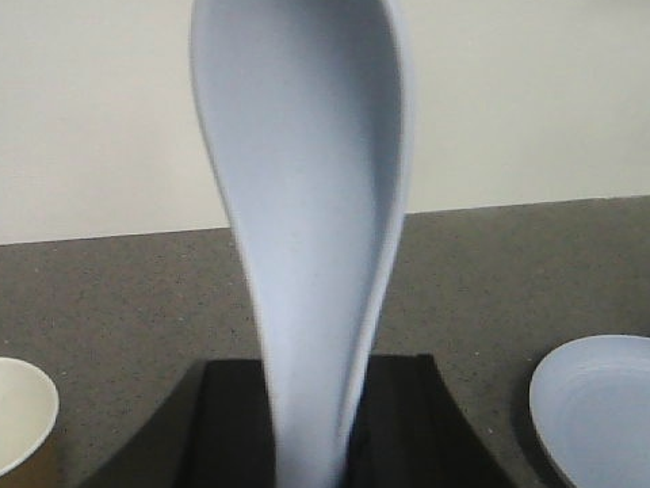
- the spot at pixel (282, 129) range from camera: 11.6 centimeters
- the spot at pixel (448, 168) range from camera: 80.9 centimeters
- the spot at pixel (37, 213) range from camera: 69.8 centimeters
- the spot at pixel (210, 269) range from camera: 69.3 centimeters
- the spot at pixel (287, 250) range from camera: 11.0 centimeters
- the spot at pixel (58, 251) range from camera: 69.9 centimeters
